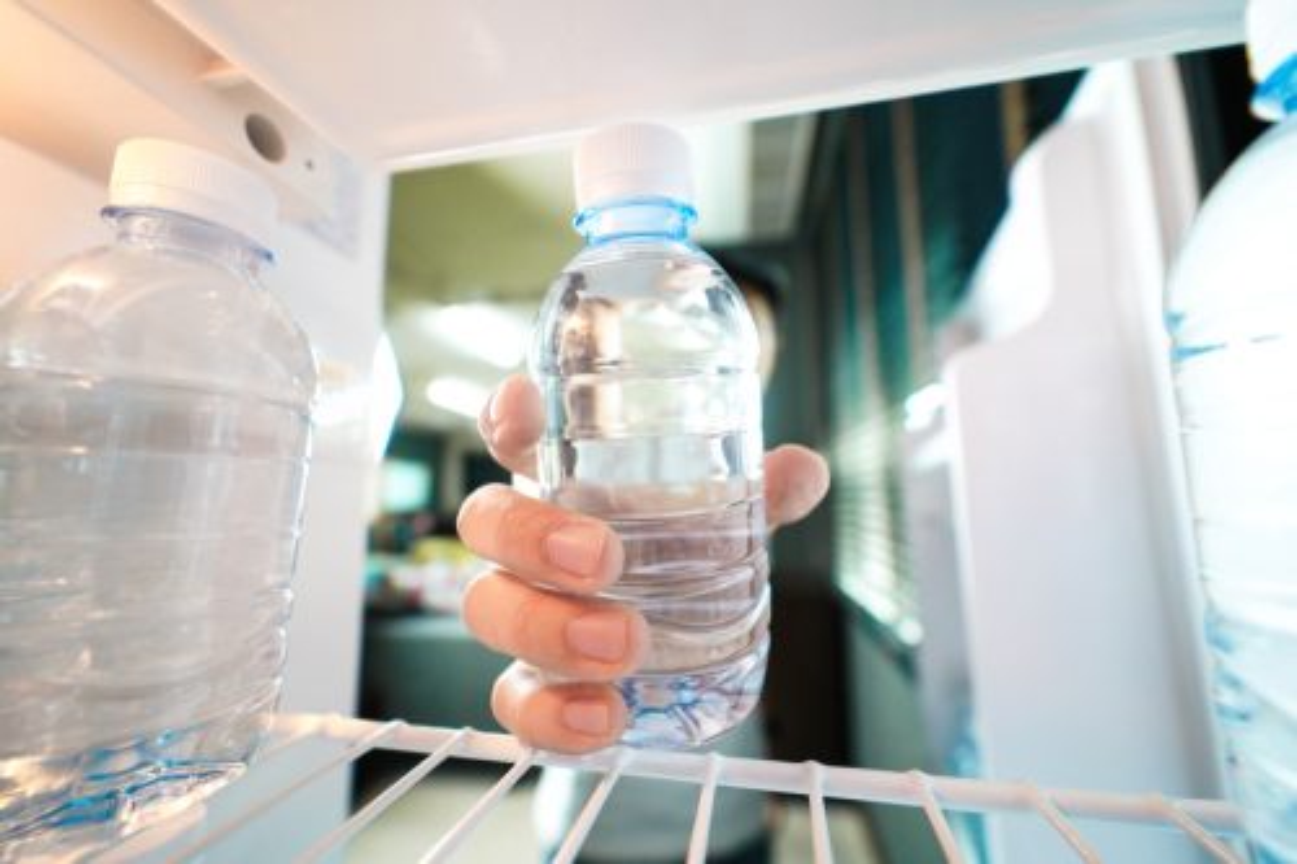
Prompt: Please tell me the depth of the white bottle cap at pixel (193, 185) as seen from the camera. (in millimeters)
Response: Looks like 111 mm.

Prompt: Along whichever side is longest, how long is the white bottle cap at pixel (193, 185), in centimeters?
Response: It comes to about 2.9 cm.

